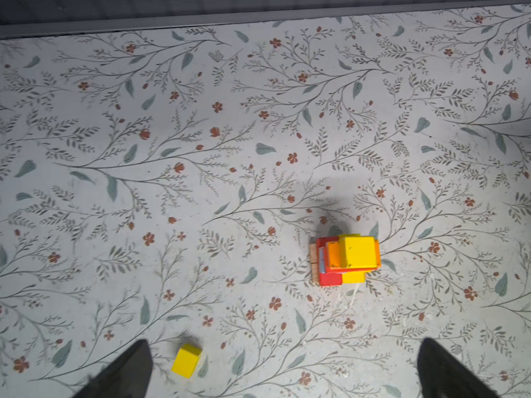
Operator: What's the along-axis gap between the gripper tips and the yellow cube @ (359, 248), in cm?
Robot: Estimated 16.2 centimetres.
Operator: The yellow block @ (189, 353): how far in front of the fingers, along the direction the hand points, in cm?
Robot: The yellow block @ (189, 353): 15.9 centimetres.
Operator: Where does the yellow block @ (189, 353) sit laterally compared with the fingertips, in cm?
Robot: It's 11.5 centimetres left.
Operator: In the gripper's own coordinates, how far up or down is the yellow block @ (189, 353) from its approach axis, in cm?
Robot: Shift 21.8 centimetres down.
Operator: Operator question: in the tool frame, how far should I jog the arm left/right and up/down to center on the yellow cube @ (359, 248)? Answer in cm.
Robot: Move 7.9 centimetres right and 7.4 centimetres down.
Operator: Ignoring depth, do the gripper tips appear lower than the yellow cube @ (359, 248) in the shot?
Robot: Yes.
